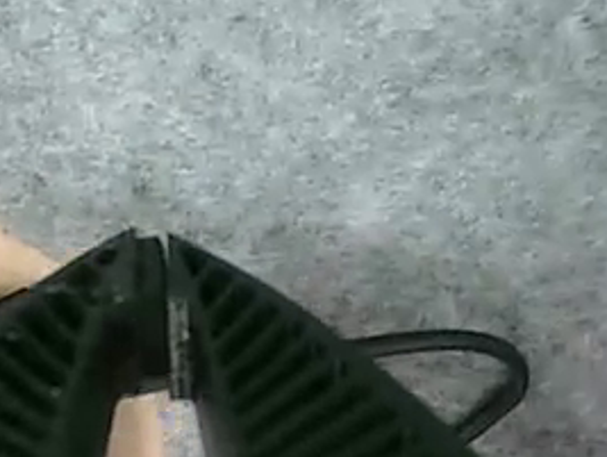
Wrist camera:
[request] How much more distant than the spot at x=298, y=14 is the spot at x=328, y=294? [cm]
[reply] 3.4
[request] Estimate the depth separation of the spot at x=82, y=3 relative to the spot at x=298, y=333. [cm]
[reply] 5.2
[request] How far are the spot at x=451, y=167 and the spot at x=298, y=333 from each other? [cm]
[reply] 7.6
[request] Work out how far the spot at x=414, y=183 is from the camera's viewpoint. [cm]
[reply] 18.4
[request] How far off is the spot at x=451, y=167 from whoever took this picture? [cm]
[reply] 18.2
